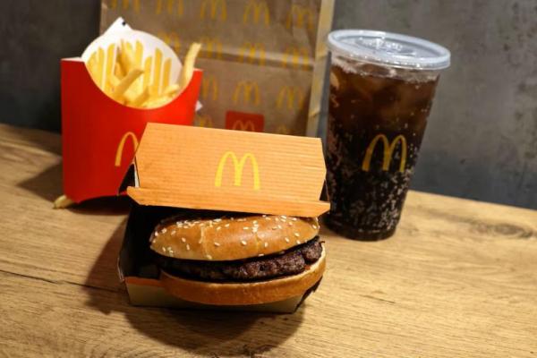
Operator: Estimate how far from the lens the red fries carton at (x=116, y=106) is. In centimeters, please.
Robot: 57.5
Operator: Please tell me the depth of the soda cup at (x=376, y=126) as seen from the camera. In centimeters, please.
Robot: 56.9
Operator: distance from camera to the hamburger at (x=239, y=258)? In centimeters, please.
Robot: 45.4
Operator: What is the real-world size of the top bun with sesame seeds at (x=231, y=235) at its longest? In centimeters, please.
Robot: 9.9
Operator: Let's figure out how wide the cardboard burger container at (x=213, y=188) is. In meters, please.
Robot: 0.129
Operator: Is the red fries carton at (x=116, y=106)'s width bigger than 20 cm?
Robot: No.
